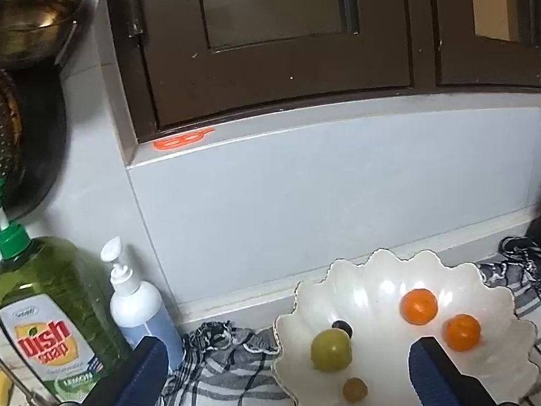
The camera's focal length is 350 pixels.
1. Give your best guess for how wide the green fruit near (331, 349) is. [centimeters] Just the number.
4.4
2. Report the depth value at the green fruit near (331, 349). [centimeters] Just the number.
36.0
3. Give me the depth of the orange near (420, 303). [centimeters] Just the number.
40.3
